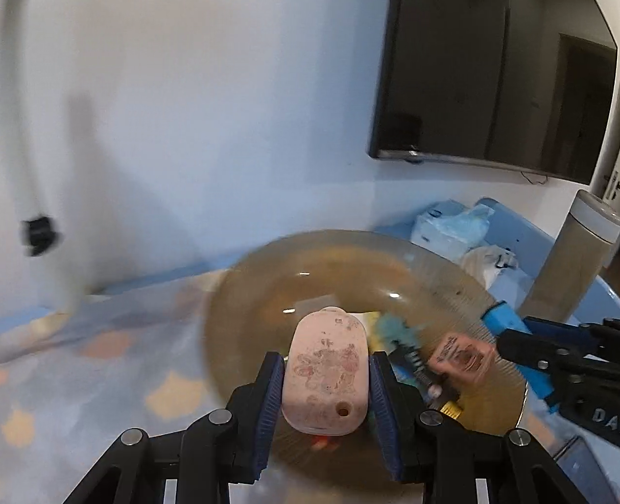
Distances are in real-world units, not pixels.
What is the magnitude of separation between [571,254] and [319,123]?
345mm

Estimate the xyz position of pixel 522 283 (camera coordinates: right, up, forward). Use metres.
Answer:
(0.354, -0.044, 0.411)

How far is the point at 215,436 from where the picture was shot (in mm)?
63

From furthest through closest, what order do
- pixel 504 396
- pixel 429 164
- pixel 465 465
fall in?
pixel 429 164, pixel 504 396, pixel 465 465

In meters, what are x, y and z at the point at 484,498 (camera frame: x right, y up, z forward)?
(0.138, -0.192, 0.148)

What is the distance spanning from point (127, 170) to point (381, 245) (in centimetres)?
29.6

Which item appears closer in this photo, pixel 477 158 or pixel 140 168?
pixel 140 168

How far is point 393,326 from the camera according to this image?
272 millimetres

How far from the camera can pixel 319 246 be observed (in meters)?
0.301

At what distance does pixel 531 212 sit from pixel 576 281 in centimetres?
66.9

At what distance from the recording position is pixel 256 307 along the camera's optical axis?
10.32 inches

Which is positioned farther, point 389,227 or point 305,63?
point 389,227

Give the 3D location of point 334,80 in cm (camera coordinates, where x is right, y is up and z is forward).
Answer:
(2.8, 21.7, 33.4)

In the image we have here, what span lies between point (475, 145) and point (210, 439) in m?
0.420

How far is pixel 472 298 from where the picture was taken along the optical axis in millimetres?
277

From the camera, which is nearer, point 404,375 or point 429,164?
point 404,375

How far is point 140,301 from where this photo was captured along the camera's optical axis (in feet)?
0.892

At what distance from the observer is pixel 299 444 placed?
170 mm

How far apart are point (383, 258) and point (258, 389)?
0.252 metres

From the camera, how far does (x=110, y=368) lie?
0.217m

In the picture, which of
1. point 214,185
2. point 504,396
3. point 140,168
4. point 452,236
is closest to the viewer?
point 504,396

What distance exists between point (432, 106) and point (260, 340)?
29.9 cm

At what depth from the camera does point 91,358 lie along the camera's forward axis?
0.723 feet
